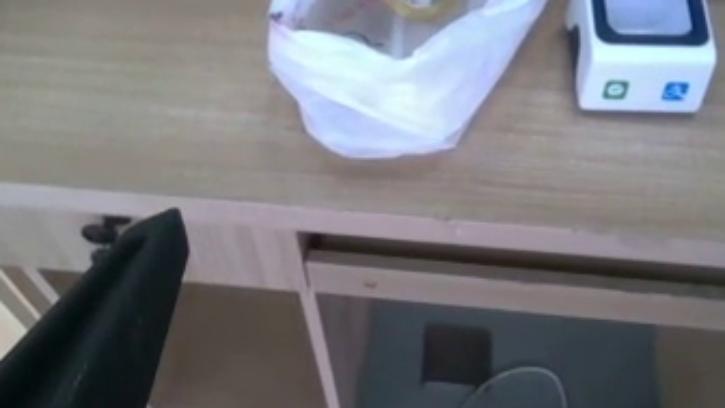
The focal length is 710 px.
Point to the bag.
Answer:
[402,42]

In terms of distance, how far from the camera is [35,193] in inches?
21.43

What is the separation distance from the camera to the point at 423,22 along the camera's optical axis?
63.7 cm

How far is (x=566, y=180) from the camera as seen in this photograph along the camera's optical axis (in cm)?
52.9

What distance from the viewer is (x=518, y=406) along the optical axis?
115.5 cm

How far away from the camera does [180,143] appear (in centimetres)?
56.1

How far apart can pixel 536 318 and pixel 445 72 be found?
850 mm

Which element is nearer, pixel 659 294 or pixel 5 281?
pixel 659 294

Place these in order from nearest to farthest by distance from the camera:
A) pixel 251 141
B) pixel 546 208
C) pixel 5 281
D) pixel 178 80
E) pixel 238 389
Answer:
pixel 546 208
pixel 251 141
pixel 178 80
pixel 5 281
pixel 238 389

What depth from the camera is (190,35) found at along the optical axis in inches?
25.16

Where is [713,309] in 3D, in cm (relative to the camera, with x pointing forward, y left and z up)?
(57.7, -28.9, -8.8)

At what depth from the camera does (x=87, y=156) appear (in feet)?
1.823

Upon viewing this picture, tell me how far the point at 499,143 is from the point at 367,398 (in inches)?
28.78

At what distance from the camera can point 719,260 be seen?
50.0cm

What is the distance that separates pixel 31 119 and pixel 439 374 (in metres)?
0.803

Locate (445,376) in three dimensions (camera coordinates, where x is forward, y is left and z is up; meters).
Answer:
(1.187, -0.138, -0.293)

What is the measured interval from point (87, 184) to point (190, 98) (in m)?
0.109

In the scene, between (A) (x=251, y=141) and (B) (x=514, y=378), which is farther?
(B) (x=514, y=378)
